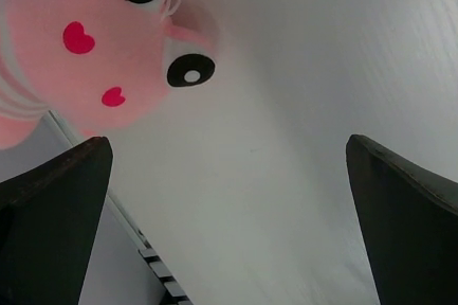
how far the pink plush from gripper fingers
Give it in centimeters. Just the number.
=> 10.1
